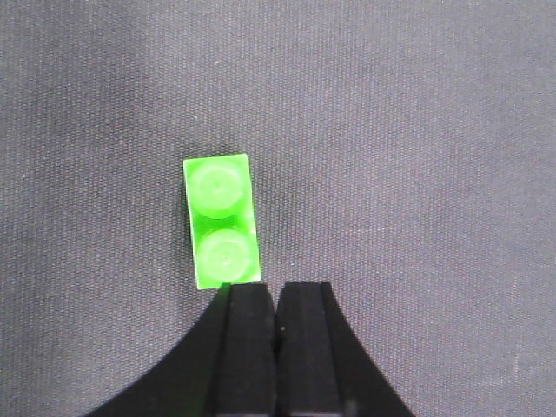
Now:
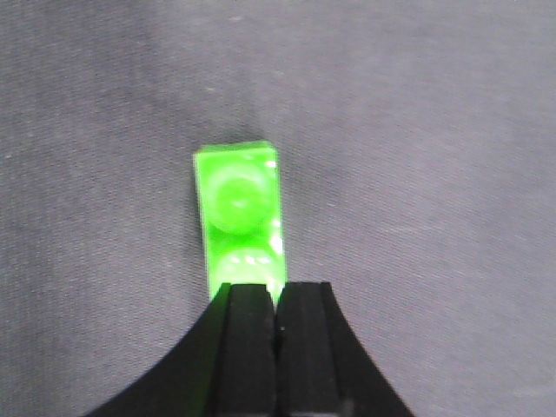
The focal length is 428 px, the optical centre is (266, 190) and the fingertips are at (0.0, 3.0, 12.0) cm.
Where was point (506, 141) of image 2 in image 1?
[442, 154]
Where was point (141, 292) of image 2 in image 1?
[133, 295]
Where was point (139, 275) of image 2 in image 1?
[132, 279]
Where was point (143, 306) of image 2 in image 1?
[136, 308]
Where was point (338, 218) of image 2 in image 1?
[306, 222]
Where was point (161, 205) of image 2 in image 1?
[153, 215]
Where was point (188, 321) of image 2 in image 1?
[176, 321]
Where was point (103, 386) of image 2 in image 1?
[97, 389]
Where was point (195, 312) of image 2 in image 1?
[182, 313]
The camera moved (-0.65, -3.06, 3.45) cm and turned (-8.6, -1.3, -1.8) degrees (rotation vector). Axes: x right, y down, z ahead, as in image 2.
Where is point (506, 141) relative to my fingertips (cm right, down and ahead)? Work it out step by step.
In image 1: (442, 154)
Lens distortion: small
Without the rotation = (442, 154) rotated by (8.6, 1.3, 1.8) degrees = (460, 93)
Shift in y = 93 - 141 = -48 px
Pixels from centre = 93 - 190 = -97 px
Depth = (focal length * move down - pixels from centre * move ahead) / shift = (428 * (-3.06) - (-97) * 3.45) / (-48) = (-1309.68 - (-334.65)) / (-48) = -975.03 / (-48) = 20.3 cm
Right of the camera = (x - centre x) * depth / focal length = (506 - 266) * 20.3 / 428 = 11.4 cm
Down from the camera = (y - centre y) * depth / focal length = (141 - 190) * 20.3 / 428 = -2.3 cm
From the fingertips = (right, down, depth) - fingertips = (11.4, -2.3, 20.3) - (0.0, 3.0, 12.0) = (11.4, -5.3, 8.3) cm
Between the fingers? no
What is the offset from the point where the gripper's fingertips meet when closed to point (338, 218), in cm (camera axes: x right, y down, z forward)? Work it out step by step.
In image 1: (306, 222)
Lens distortion: small
Without the rotation = (306, 222) rotated by (8.6, 1.3, 1.8) degrees = (316, 159)
Shift in y = 159 - 218 = -59 px
Pixels from centre = 159 - 190 = -31 px
Depth = (focal length * move down - pixels from centre * move ahead) / shift = (428 * (-3.06) - (-31) * 3.45) / (-59) = (-1309.68 - (-106.95)) / (-59) = -1202.73 / (-59) = 20.4 cm
Right of the camera = (x - centre x) * depth / focal length = (338 - 266) * 20.4 / 428 = 3.4 cm
Down from the camera = (y - centre y) * depth / focal length = (218 - 190) * 20.4 / 428 = 1.3 cm
From the fingertips = (right, down, depth) - fingertips = (3.4, 1.3, 20.4) - (0.0, 3.0, 12.0) = (3.4, -1.7, 8.4) cm
Between the fingers? no
